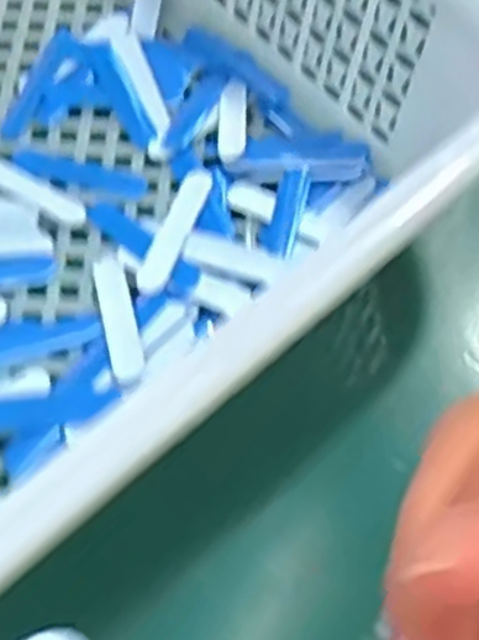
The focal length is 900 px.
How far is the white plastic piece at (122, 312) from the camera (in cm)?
29.4
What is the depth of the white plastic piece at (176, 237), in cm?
31.3
